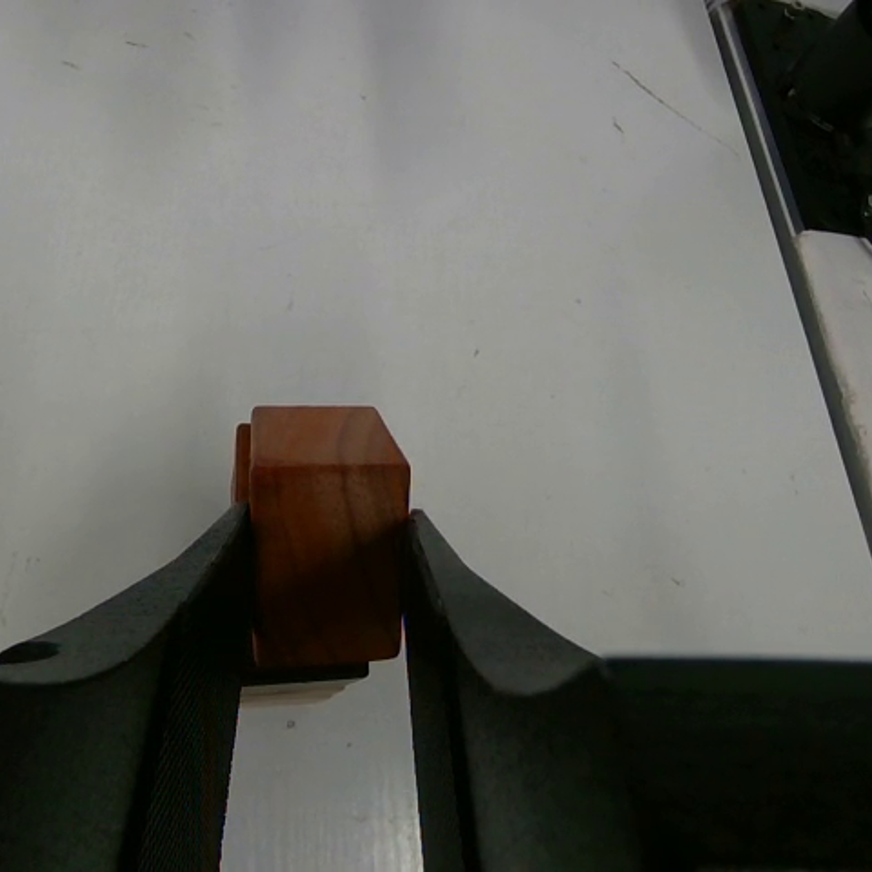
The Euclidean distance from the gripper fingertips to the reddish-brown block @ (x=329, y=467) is 2 cm.
